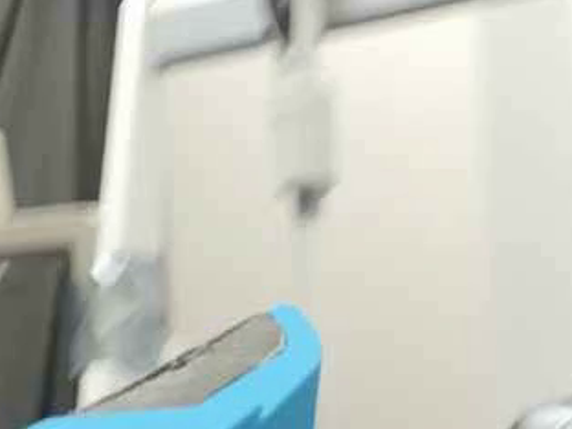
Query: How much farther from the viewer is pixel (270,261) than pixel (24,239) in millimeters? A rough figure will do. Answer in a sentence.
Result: It's 552 mm deeper.
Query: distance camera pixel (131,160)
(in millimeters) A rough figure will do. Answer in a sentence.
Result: I'd estimate 472 mm.
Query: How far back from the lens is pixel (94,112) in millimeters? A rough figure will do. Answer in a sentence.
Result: Its depth is about 1146 mm.
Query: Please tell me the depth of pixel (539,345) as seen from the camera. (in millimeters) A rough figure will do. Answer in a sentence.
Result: The depth is 709 mm.
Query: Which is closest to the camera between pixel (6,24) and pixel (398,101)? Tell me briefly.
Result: Pixel (398,101), I think.
